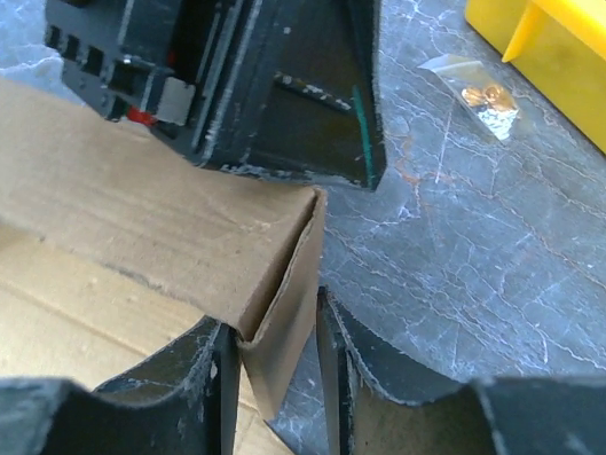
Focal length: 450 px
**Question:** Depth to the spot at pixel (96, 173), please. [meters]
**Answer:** Somewhere near 0.129 m.

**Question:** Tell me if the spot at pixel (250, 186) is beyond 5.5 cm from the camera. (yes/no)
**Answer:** Yes.

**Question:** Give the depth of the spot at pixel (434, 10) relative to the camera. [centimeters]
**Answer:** Around 28.5 cm.

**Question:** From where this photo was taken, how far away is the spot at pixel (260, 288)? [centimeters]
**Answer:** Approximately 11.2 cm.

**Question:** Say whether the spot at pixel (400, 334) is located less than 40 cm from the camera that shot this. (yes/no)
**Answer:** Yes.

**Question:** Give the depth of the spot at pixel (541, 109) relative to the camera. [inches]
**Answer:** Around 9.8 in.

